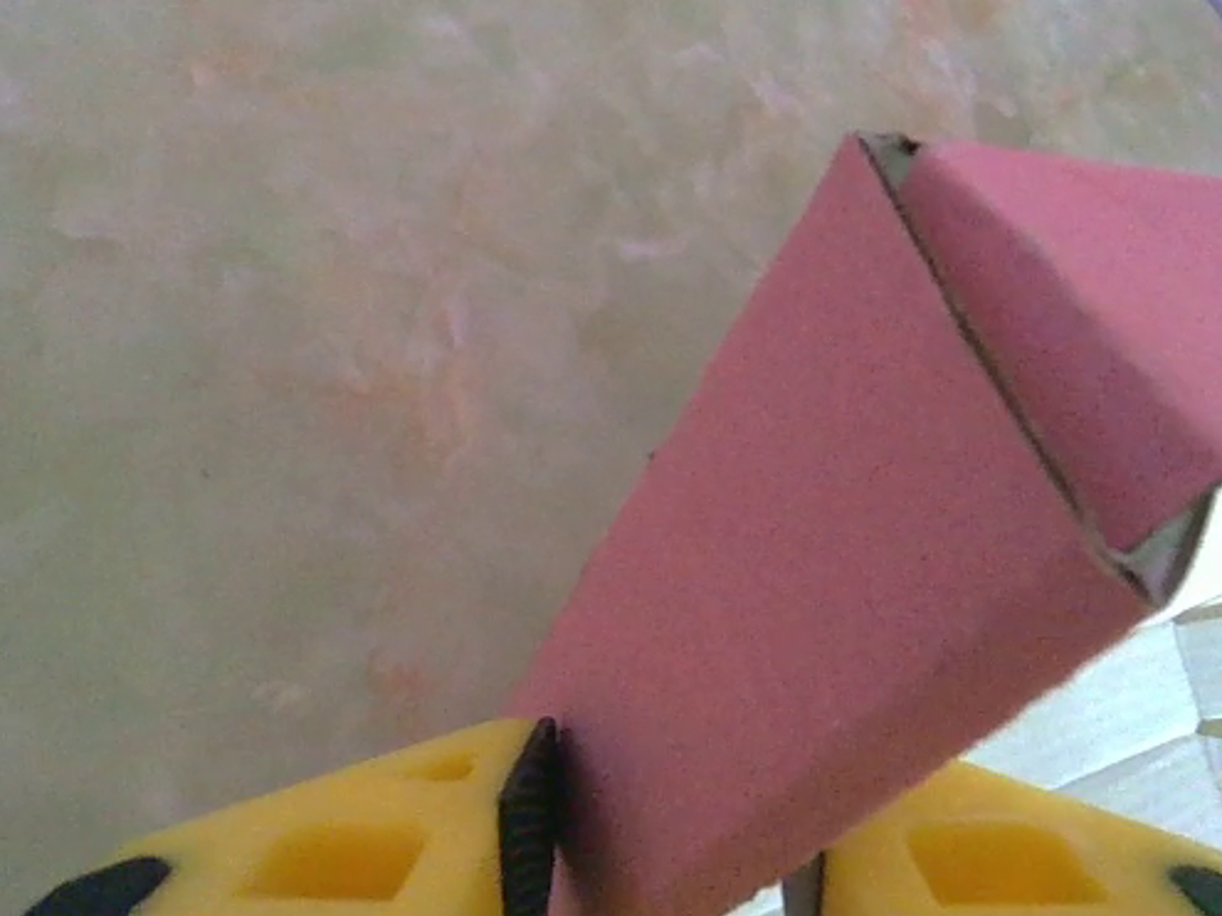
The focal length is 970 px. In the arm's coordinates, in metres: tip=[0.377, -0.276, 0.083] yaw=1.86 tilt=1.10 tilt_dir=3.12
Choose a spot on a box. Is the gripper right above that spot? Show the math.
Box: at (850, 551)
Where the gripper would land: (662, 704)
Error right in the picture ~ -0.010 m, after correcting for the viewing angle (in raw pixels, the point is right of the landing spot)
Error up in the picture ~ 0.002 m
Picture right, in the arm's axes = (cos(yaw), sin(yaw)) = (cos(1.86), sin(1.86)) = (-0.285, 0.958)
Picture up, in the arm's axes = (-sin(yaw), cos(yaw)) = (-0.958, -0.285)
Move = error right * picture right + error up * picture up = -0.010 * (-0.285, 0.958) + 0.002 * (-0.958, -0.285) = (0.001, -0.010) m
Target = tip + move = (0.377, -0.276) + (0.001, -0.010) = (0.378, -0.286) m
Distance to move = sqrt(0.001**2 + (-0.010)**2) = 0.010 m
Lined up (within 0.02 m)? 0.010 < 0.02, so yes
